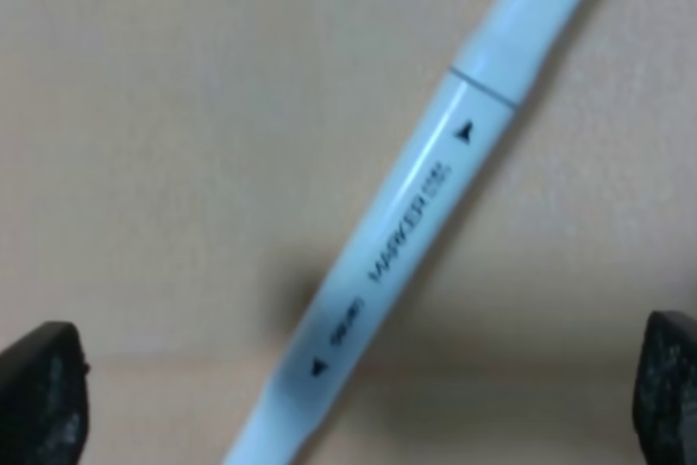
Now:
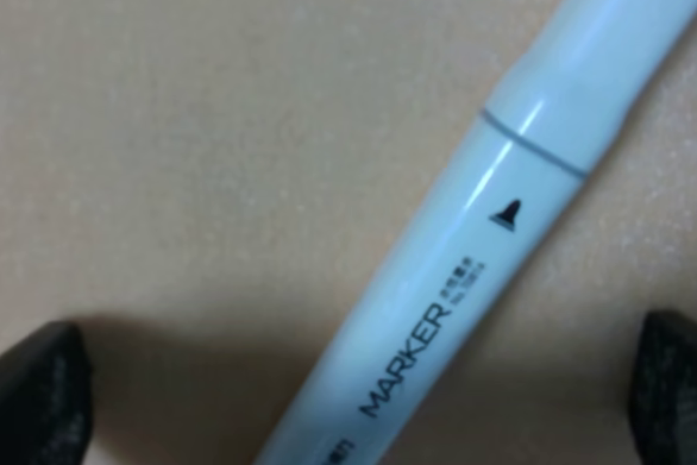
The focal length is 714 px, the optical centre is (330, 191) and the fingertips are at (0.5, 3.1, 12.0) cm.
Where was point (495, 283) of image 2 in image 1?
[459, 182]
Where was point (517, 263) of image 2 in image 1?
[474, 169]
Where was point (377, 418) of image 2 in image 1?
[381, 283]
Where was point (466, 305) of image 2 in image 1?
[440, 198]
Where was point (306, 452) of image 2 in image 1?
[332, 312]
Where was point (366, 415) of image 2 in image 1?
[373, 281]
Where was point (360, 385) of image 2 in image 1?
[368, 258]
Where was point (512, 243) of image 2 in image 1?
[468, 152]
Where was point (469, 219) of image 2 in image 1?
[439, 137]
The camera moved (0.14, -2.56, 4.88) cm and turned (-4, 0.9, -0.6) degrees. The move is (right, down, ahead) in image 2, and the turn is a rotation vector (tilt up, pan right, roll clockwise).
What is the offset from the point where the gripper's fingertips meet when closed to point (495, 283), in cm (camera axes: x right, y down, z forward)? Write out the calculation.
Same point in image 1: (459, 182)
Lens distortion: small
With the camera's turn undone = (459, 182) rotated by (4, -0.9, 0.6) degrees = (448, 133)
Shift in y = 133 - 283 = -150 px
Pixels from centre = 133 - 191 = -58 px
Depth = (focal length × move down - pixels from centre × move ahead) / shift = (714 × (-2.56) - (-58) × 4.88) / (-150) = (-1827.84 - (-283.04)) / (-150) = -1544.8 / (-150) = 10.3 cm
Right of the camera = (x - centre x) × depth / focal length = (495 - 330) × 10.3 / 714 = 2.4 cm
Down from the camera = (y - centre y) × depth / focal length = (283 - 191) × 10.3 / 714 = 1.3 cm
Offset = (right, down, depth) - fingertips = (2.4, 1.3, 10.3) - (0.5, 3.1, 12.0) = (1.9, -1.8, -1.7) cm
If I closed now, would that point be between the fingertips? no
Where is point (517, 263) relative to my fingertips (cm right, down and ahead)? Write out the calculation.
Same point in image 1: (474, 169)
Lens distortion: small
With the camera's turn undone = (474, 169) rotated by (4, -0.9, 0.6) degrees = (463, 121)
Shift in y = 121 - 263 = -142 px
Pixels from centre = 121 - 191 = -70 px
Depth = (focal length × move down - pixels from centre × move ahead) / shift = (714 × (-2.56) - (-70) × 4.88) / (-142) = (-1827.84 - (-341.6)) / (-142) = -1486.24 / (-142) = 10.5 cm
Right of the camera = (x - centre x) × depth / focal length = (517 - 330) × 10.5 / 714 = 2.8 cm
Down from the camera = (y - centre y) × depth / focal length = (263 - 191) × 10.5 / 714 = 1.1 cm
Offset = (right, down, depth) - fingertips = (2.8, 1.1, 10.5) - (0.5, 3.1, 12.0) = (2.3, -2.0, -1.5) cm
If I closed now, would that point be between the fingertips? no
